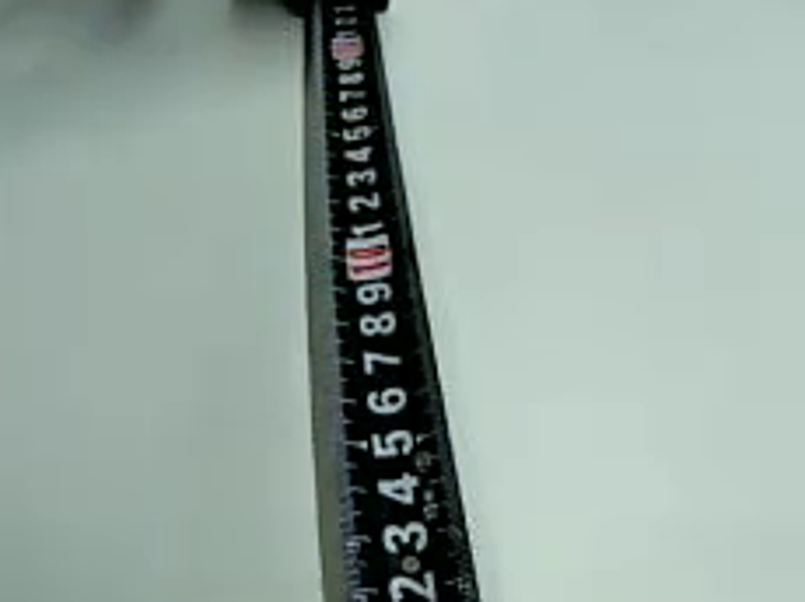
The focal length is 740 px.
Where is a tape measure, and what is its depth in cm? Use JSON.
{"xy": [390, 453], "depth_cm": 14.3}
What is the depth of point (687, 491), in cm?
15.6
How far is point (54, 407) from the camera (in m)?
0.161
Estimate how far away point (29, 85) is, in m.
0.249
